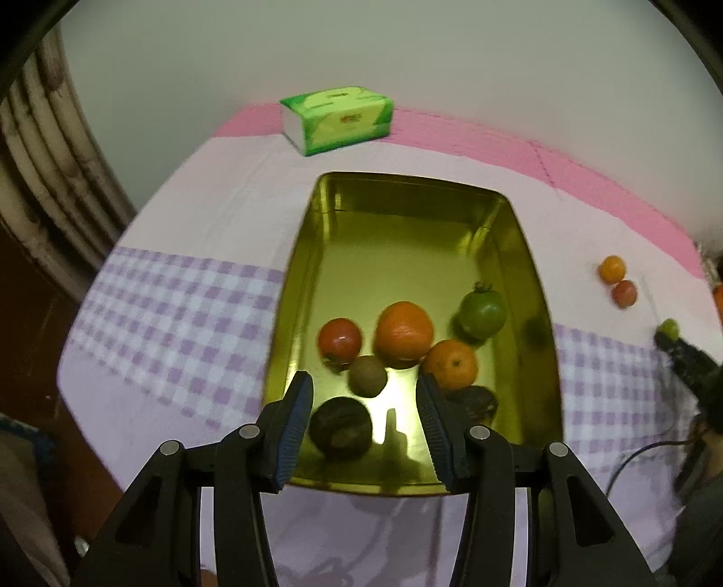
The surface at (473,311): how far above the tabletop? Its height is 0.024m.
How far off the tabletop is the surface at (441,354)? Its height is 0.026m.
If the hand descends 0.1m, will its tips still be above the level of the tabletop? no
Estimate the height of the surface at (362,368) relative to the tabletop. Its height is 0.021m.
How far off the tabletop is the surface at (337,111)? Its height is 0.055m.
